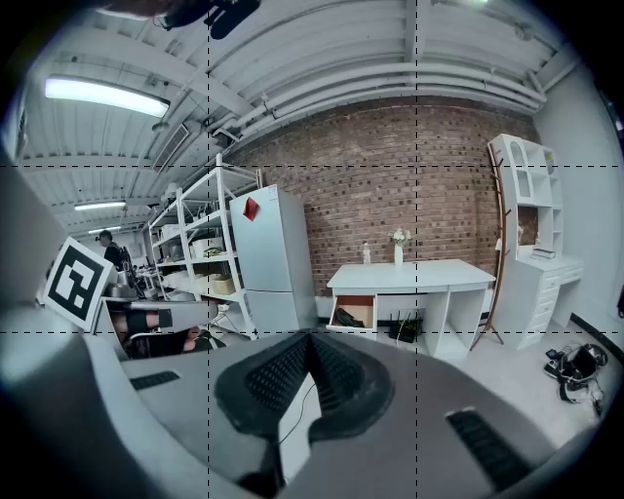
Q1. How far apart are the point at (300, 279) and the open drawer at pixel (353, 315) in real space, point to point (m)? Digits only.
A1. 0.55

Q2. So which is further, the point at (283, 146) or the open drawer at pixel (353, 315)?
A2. point at (283, 146)

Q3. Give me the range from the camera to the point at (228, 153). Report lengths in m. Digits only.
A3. 1.76

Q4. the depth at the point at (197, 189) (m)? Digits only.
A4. 1.30

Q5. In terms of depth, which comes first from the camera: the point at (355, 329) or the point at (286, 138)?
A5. point at (355, 329)

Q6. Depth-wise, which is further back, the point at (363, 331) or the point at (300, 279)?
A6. point at (300, 279)

